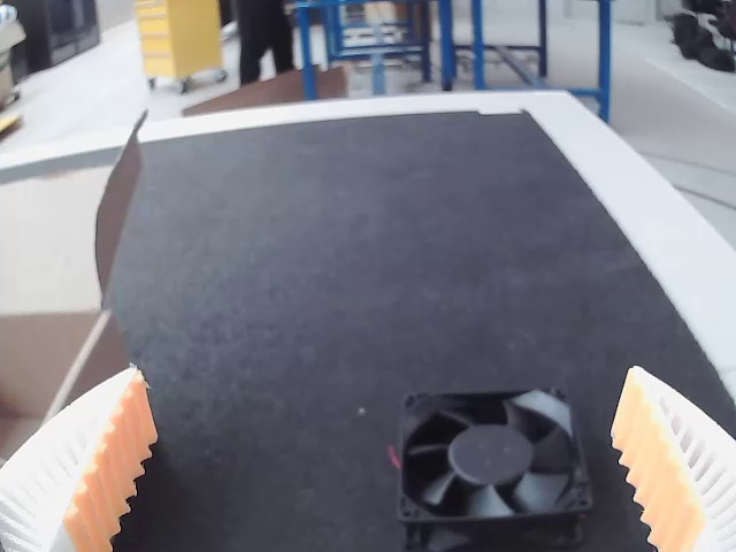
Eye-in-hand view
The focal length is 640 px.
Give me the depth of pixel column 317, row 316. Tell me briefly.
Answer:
Pixel column 317, row 316 appears at a camera distance of 385 millimeters.
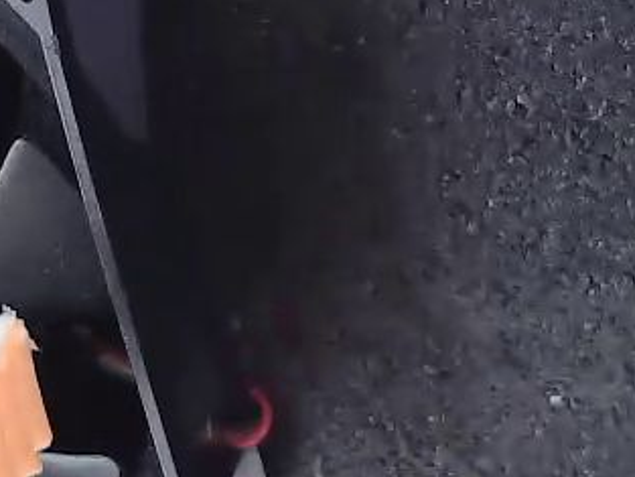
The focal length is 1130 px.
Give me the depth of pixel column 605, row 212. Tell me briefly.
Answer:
Pixel column 605, row 212 appears at a camera distance of 132 millimeters.
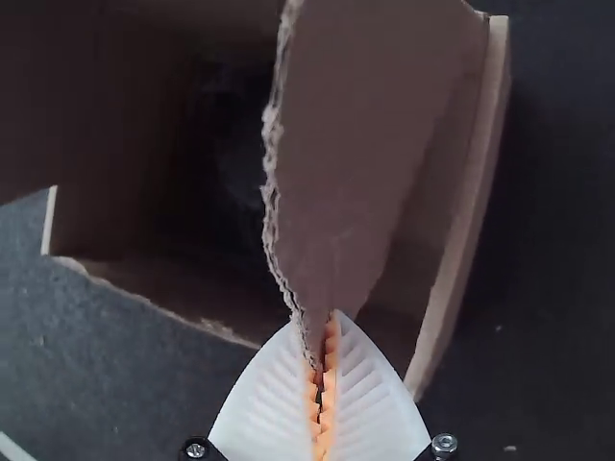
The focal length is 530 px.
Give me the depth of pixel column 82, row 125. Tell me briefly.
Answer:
Pixel column 82, row 125 appears at a camera distance of 206 millimeters.
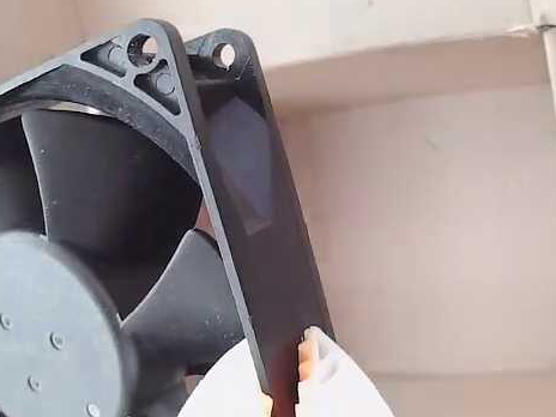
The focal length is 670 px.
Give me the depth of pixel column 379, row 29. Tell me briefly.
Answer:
Pixel column 379, row 29 appears at a camera distance of 193 millimeters.
